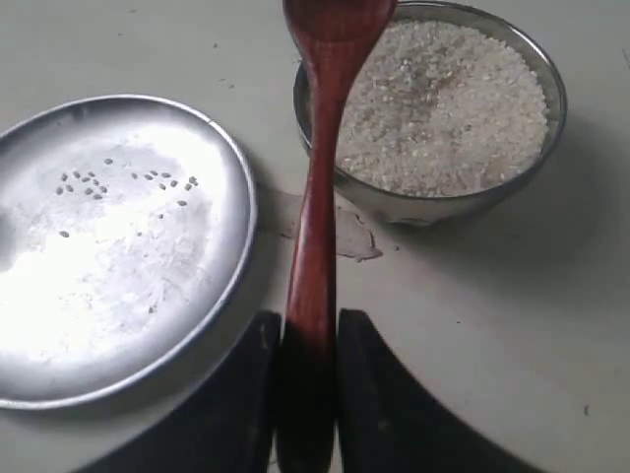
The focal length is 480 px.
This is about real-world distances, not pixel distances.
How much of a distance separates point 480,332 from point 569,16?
26.3cm

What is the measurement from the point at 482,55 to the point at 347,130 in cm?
9.8

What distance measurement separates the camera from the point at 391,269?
0.899ft

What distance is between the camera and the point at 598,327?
0.827ft

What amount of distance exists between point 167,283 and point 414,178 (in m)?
0.148

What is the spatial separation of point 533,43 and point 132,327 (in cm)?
26.5

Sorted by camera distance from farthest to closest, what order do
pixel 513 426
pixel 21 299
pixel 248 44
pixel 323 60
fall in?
pixel 248 44, pixel 21 299, pixel 513 426, pixel 323 60

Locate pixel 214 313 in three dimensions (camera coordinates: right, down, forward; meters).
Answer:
(-0.051, 0.050, 0.250)

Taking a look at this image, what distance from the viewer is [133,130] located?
329 millimetres

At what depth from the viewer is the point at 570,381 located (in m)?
0.240

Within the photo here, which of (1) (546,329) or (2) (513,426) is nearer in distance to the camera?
(2) (513,426)

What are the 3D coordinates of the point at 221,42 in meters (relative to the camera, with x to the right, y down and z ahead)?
(-0.070, -0.133, 0.375)

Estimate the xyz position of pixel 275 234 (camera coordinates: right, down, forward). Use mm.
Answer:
(-23, 11, 289)

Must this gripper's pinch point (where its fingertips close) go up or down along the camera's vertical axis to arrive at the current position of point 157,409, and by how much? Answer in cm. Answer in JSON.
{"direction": "down", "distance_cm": 6.4}

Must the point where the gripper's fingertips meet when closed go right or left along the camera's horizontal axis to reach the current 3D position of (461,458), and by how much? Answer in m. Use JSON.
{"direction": "right", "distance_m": 0.019}

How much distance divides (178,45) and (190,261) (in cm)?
18.8

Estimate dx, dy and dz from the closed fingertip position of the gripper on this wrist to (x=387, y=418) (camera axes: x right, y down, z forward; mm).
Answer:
(12, -2, -48)

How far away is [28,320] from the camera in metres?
0.268

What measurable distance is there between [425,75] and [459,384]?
16.9cm

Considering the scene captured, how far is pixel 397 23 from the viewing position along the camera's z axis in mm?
291

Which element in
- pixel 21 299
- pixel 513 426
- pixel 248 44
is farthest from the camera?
pixel 248 44

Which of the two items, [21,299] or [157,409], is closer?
[157,409]

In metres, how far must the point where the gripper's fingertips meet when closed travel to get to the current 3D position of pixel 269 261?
0.162

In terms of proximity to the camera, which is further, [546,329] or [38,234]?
[38,234]

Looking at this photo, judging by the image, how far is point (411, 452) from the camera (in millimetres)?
63

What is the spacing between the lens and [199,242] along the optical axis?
0.285 meters

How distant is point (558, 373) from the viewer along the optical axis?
0.242 meters
